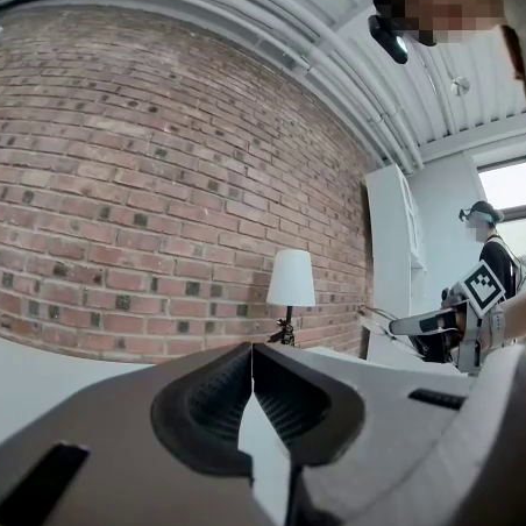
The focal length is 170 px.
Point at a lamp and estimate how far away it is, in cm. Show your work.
Position in the image: (290, 288)
Edges: (267, 297), (314, 297)
Apparent size = 314 - 267 = 47 px
Actual size ≈ 14.9 cm
Distance from the camera = focal length · actual size / apparent size = 170 · 14.9 / 47 = 53.9 cm
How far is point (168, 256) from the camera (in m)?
0.483
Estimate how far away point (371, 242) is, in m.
1.198
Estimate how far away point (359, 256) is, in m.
1.054
